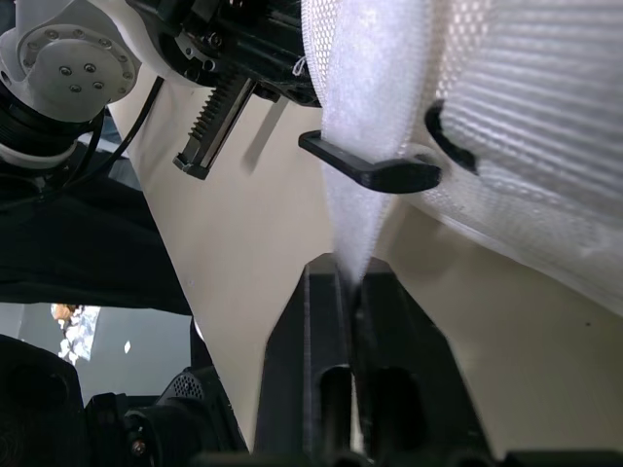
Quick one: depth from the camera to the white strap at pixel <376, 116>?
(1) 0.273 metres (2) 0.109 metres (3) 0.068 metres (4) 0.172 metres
(3) 0.068 metres

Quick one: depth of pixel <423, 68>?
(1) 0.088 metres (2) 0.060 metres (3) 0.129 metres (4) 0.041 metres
(2) 0.060 metres

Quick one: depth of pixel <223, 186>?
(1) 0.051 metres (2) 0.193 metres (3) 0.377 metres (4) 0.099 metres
(2) 0.193 metres

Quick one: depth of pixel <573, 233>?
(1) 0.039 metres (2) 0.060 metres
(2) 0.060 metres

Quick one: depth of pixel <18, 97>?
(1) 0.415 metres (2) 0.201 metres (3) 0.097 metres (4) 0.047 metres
(2) 0.201 metres

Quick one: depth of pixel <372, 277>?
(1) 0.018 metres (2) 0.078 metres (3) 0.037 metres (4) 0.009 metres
(2) 0.078 metres

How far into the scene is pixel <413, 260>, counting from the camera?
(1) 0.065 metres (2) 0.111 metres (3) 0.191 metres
(2) 0.111 metres

